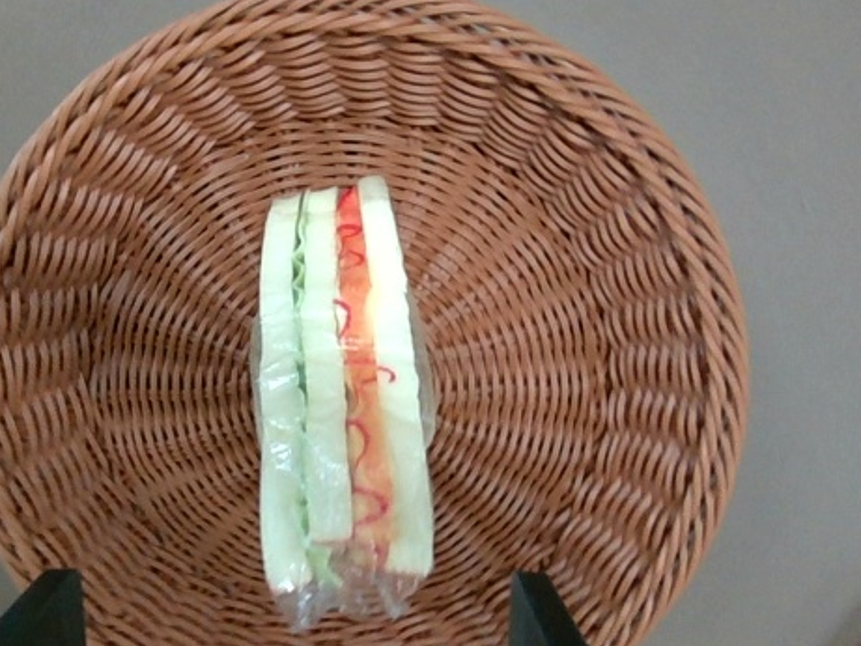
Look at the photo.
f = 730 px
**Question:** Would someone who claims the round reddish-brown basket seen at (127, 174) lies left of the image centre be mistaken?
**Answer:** no

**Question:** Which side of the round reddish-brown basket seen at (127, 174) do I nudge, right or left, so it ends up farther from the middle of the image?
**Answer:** right

